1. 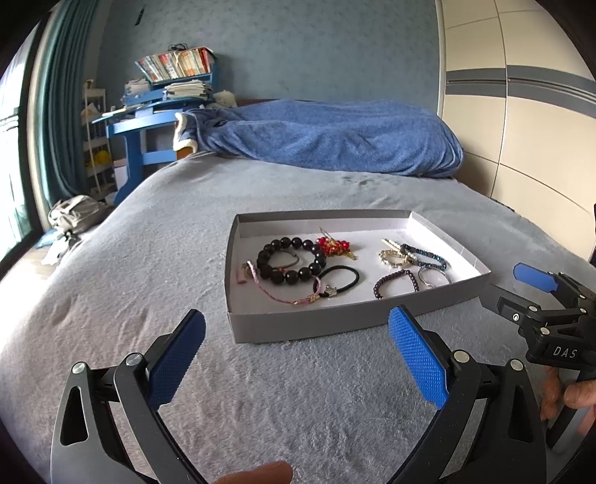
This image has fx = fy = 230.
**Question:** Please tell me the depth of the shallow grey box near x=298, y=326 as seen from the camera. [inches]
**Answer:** That's 6.4 inches.

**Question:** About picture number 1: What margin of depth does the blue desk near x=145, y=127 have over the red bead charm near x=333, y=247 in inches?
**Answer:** Close to 31.6 inches.

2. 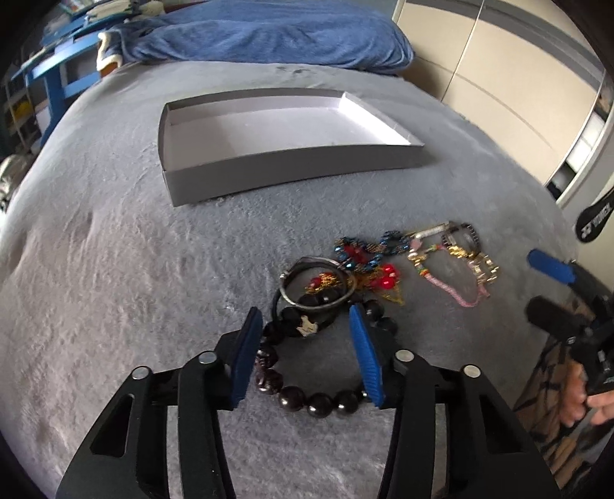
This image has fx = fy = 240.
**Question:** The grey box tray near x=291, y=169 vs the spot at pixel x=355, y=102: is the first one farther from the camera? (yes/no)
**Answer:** no

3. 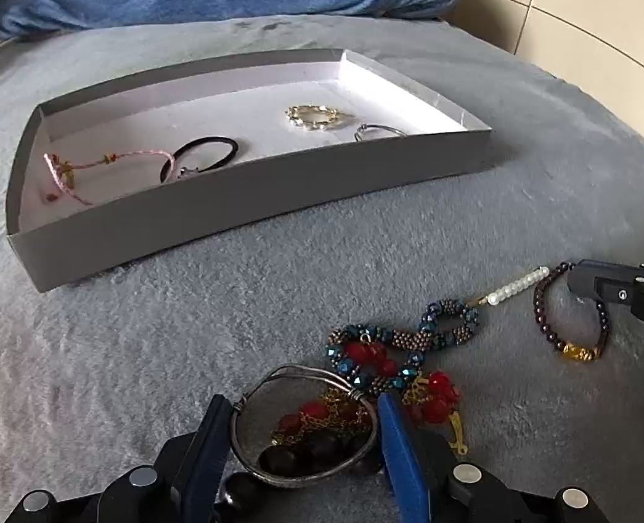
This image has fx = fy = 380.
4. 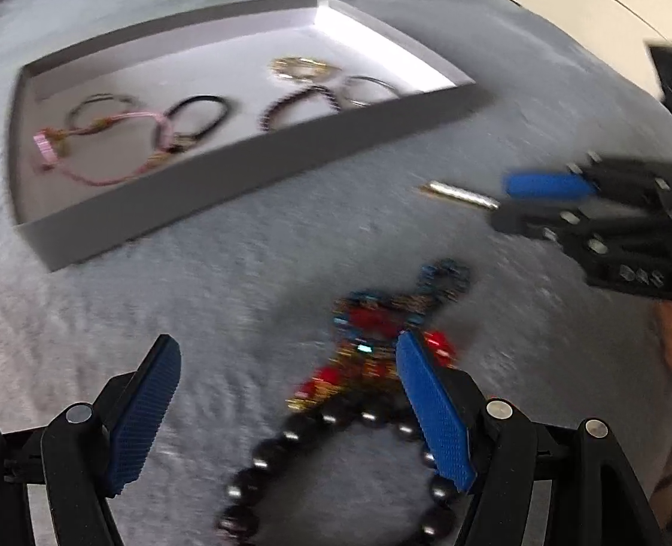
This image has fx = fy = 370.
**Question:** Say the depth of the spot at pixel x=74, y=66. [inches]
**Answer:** That's 7.8 inches.

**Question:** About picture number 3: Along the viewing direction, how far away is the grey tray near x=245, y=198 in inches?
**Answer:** Around 6.8 inches.

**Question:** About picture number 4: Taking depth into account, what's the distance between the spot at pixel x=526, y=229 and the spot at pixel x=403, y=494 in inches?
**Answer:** Around 5.5 inches.

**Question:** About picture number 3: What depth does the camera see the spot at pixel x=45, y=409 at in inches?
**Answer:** It's 4.1 inches away.

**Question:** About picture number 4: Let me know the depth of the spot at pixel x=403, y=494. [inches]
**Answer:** 4.7 inches.

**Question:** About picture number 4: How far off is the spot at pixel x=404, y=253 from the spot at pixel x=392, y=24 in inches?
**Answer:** About 13.9 inches.

